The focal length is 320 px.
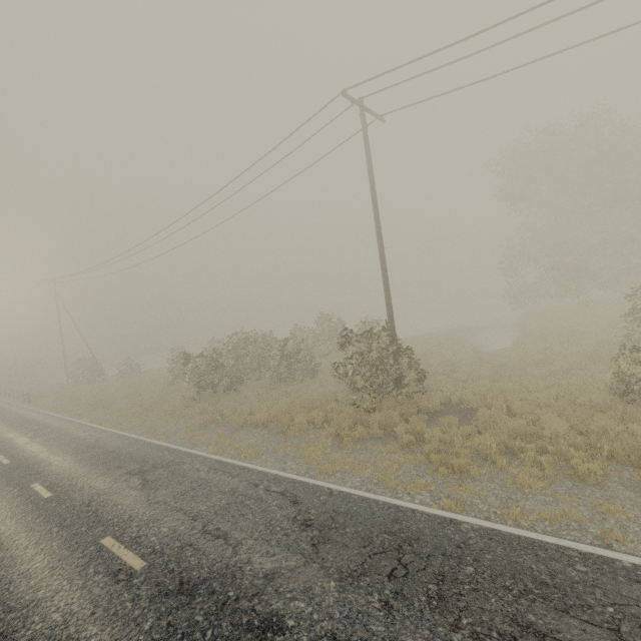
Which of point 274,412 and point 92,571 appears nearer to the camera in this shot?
point 92,571

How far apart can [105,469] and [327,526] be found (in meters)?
8.68

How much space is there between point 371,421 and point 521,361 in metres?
9.54

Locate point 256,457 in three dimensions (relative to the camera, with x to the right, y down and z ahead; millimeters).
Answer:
(-2032, 4369, 10242)

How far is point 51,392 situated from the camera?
3206 cm

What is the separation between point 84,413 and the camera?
2080 cm

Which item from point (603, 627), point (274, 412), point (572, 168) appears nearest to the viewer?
point (603, 627)

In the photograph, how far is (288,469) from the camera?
9227mm

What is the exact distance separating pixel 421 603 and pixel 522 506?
126 inches

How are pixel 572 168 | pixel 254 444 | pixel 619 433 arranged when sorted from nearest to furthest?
pixel 619 433
pixel 254 444
pixel 572 168

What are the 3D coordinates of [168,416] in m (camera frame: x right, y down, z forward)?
(-8.01, 5.05, 16.92)

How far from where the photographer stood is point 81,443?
14.1 meters

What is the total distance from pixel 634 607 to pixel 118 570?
317 inches

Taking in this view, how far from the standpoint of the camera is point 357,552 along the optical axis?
18.2 feet

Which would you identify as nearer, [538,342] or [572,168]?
[538,342]

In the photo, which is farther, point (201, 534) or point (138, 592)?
point (201, 534)

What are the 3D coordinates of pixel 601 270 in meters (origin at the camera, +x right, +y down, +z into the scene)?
(22.23, -3.92, 25.36)

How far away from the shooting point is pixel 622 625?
3822 mm

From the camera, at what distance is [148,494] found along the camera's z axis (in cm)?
866

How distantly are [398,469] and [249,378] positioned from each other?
14.8m

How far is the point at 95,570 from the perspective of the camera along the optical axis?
6.12 m

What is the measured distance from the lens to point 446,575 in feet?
15.9
